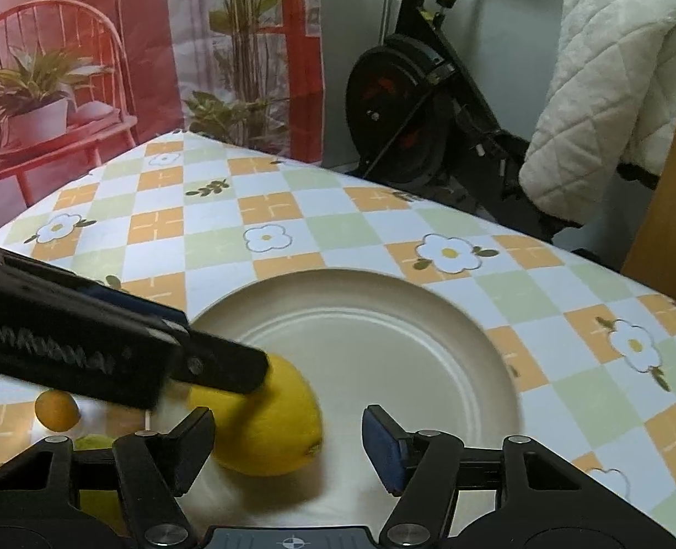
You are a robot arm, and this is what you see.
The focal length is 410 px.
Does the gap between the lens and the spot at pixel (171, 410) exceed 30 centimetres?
No
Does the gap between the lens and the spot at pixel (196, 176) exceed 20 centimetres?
Yes
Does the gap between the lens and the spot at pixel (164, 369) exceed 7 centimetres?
Yes
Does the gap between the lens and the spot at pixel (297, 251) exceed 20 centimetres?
Yes
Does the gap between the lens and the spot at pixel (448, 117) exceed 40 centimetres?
Yes
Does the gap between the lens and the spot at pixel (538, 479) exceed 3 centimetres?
Yes
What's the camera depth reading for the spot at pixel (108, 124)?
~79.3 centimetres
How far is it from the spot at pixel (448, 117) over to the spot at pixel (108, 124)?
~87.3 centimetres
